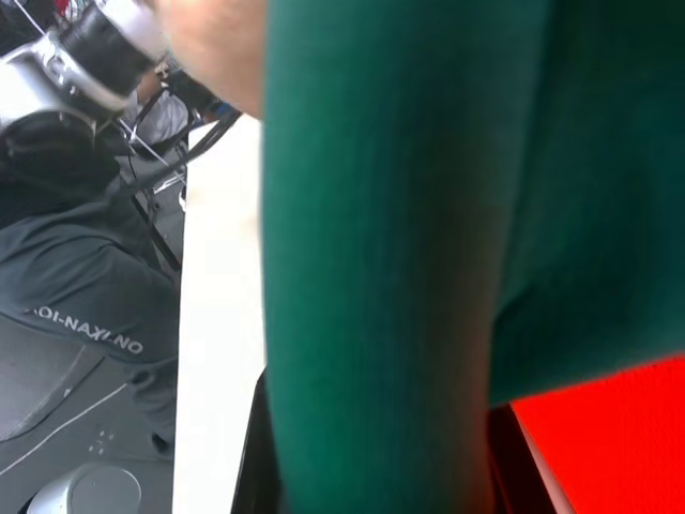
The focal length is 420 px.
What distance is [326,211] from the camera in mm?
54

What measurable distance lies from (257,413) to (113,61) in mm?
272

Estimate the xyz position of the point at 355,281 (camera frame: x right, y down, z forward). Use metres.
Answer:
(0.002, 0.003, 0.053)

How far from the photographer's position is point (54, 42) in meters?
0.251

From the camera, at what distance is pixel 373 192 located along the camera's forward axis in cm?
5.2

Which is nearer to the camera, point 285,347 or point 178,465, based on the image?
point 285,347

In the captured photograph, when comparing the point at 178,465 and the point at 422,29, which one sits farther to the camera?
the point at 178,465

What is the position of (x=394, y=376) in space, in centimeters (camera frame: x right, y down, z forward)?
(0.7, 1.5, 5.4)

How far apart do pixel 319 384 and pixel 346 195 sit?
25 mm

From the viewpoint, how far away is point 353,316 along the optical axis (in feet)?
0.174

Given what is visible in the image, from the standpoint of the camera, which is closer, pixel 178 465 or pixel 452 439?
pixel 452 439

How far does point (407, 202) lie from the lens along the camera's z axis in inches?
2.06

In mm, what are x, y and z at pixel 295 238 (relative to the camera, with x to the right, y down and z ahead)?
(-6, -2, 57)

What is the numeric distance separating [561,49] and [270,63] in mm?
40

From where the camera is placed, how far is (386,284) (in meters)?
0.053

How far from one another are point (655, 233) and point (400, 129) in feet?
0.141

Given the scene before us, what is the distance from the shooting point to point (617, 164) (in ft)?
0.197

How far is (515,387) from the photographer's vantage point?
0.069m

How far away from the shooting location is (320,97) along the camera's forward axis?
0.183 feet

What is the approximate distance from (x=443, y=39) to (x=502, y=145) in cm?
1.6

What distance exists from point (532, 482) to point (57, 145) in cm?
34.2
